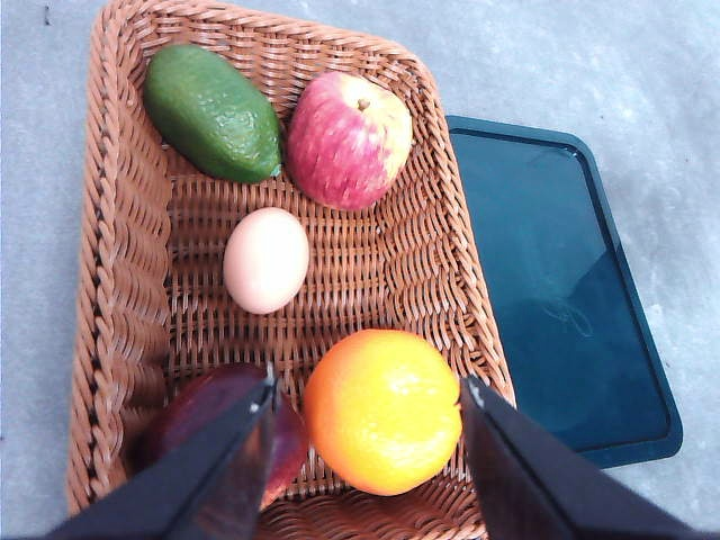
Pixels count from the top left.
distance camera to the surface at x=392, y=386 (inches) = 9.1
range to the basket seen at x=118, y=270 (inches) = 8.6
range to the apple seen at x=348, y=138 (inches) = 10.6
